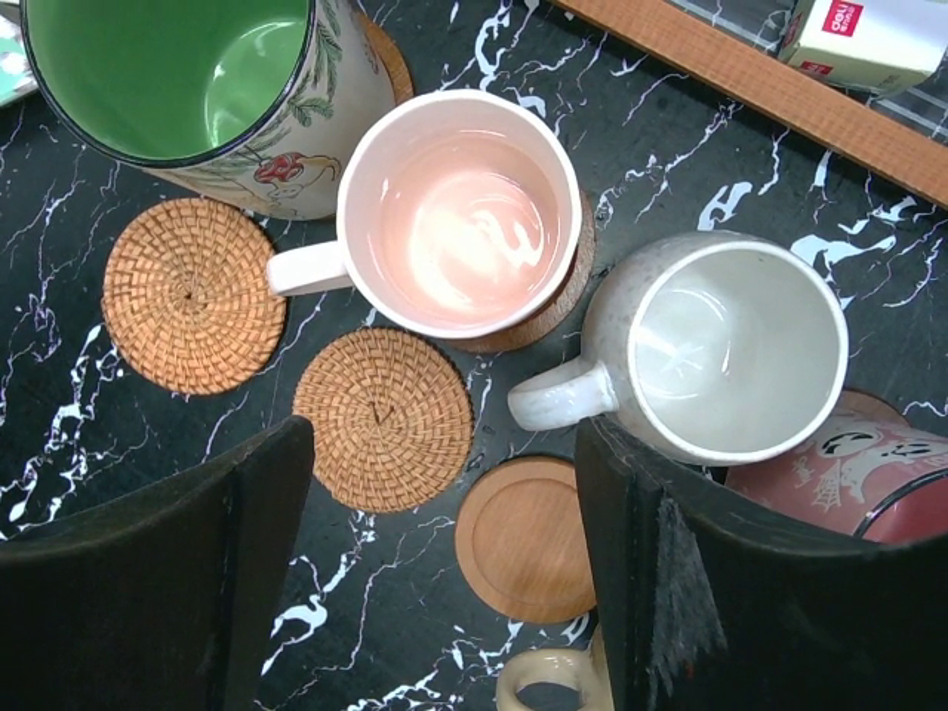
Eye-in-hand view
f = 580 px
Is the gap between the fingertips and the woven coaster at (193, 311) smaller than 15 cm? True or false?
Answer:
False.
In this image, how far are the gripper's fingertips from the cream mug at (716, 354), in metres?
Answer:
0.182 m.
